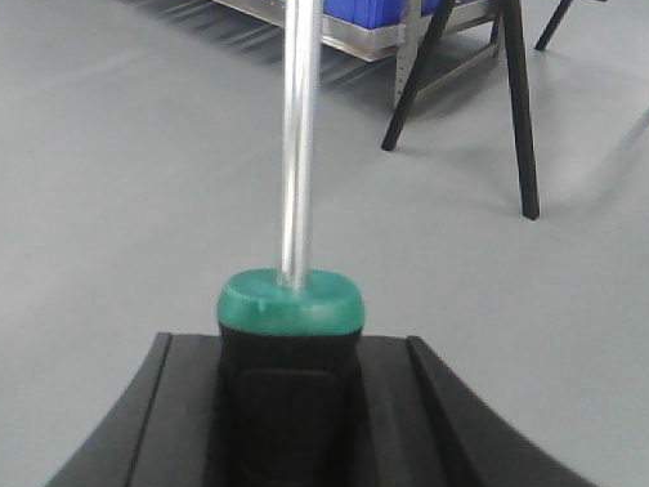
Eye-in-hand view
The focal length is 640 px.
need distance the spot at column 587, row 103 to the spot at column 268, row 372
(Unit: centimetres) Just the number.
253
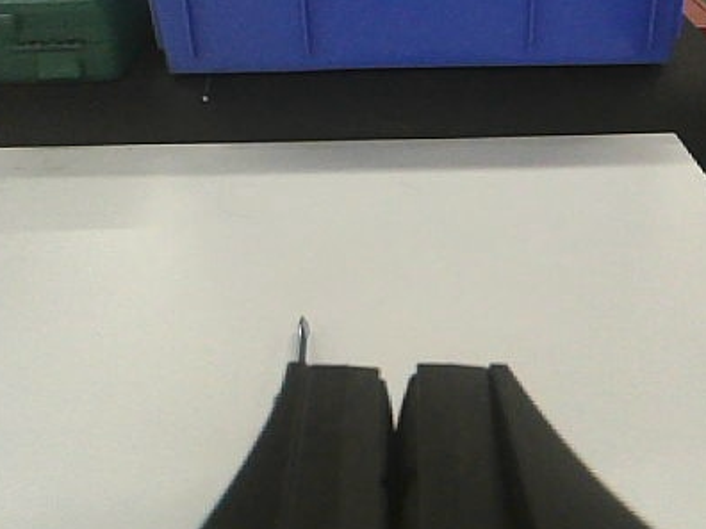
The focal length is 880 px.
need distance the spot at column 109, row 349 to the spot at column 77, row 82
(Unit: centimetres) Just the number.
36
